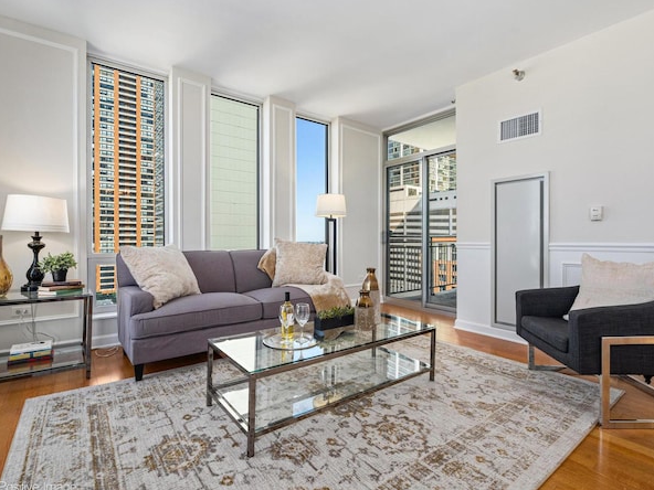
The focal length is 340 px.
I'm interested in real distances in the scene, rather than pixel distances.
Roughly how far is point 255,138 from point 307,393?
325 centimetres

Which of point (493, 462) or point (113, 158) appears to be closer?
point (493, 462)

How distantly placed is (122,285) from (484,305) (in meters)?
3.47

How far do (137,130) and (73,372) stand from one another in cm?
230

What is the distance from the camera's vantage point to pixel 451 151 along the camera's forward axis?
14.6ft

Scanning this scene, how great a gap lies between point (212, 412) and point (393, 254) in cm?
391

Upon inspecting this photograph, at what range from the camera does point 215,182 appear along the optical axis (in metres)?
3.92

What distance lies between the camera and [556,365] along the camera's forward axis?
8.29ft

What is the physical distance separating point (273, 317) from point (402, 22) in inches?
103

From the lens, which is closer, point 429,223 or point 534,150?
point 534,150

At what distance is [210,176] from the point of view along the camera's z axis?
150 inches

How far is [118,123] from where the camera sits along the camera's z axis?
3.36 meters

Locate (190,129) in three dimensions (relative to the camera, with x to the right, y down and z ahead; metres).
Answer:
(-1.44, -1.22, 3.61)

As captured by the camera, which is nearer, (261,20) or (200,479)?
(200,479)

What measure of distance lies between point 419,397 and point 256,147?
3.37 metres

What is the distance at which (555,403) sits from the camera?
6.74ft

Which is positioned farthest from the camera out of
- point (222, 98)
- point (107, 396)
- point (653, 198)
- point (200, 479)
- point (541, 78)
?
point (222, 98)

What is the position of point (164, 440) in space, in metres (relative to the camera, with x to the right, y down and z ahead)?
(-0.79, 0.95, 1.65)

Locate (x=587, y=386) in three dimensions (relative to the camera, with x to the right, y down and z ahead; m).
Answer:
(1.71, 0.93, 2.26)

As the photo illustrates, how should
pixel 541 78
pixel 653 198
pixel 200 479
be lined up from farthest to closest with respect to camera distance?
pixel 541 78
pixel 653 198
pixel 200 479

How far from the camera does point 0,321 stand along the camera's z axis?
2666 millimetres

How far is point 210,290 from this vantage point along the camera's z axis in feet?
10.6

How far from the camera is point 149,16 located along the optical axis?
2662mm
